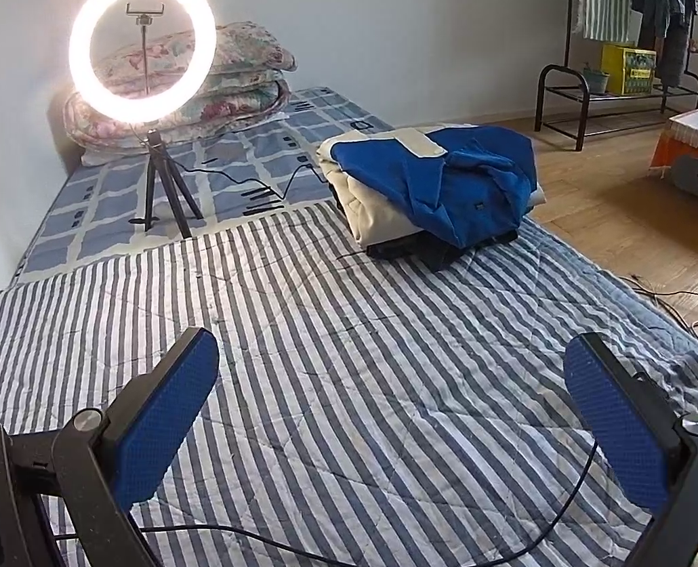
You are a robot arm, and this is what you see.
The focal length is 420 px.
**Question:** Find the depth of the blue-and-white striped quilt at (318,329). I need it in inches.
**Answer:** 21

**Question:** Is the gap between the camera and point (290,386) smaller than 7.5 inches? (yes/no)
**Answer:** No

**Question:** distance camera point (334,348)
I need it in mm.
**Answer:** 517

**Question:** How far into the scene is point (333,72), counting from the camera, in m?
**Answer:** 1.76

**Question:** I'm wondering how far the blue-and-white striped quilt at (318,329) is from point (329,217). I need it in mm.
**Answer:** 285

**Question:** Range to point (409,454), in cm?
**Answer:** 39

